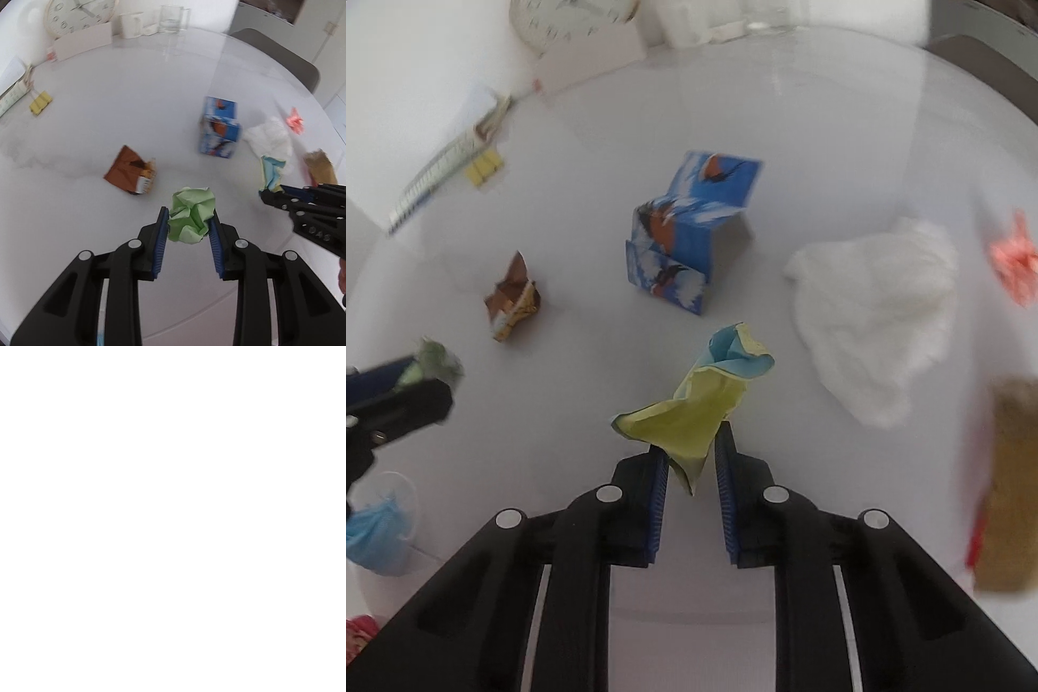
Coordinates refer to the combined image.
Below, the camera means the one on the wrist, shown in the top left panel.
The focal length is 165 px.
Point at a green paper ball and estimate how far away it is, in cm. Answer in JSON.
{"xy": [191, 216], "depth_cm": 10.9}
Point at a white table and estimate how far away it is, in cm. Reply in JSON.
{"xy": [83, 150], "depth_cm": 20.3}
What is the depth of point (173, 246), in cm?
17.3
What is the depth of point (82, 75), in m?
0.277
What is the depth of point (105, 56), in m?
0.322
